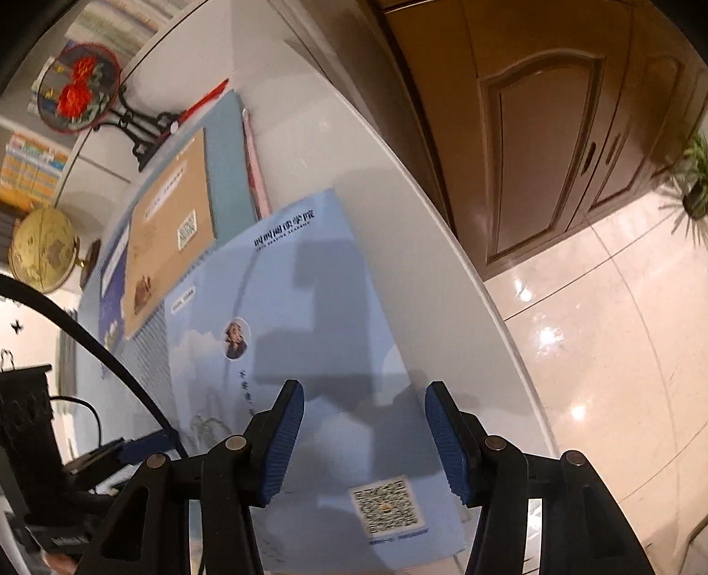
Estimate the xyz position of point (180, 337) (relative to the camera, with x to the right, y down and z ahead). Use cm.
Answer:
(-13.9, 3.7, 19.2)

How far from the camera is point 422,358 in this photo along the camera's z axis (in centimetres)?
12.3

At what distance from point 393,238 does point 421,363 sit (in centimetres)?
6.6

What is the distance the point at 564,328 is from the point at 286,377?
84.3 centimetres

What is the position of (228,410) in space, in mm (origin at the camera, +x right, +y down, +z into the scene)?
(-79, 75, 153)

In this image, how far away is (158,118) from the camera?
1.234 feet

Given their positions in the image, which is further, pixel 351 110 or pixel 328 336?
pixel 351 110

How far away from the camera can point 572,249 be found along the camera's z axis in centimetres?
70.4

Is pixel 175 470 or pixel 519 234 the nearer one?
pixel 175 470

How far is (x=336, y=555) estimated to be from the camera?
10.2 cm

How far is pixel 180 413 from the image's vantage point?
0.570ft

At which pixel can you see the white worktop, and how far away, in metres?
[395, 182], 0.158 metres

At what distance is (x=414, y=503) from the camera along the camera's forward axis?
0.099 meters

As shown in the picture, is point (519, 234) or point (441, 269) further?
point (519, 234)

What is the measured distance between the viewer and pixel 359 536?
0.333ft

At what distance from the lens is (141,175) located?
16.69 inches

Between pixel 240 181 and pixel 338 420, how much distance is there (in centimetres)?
19.3

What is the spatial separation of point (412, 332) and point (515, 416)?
63 mm
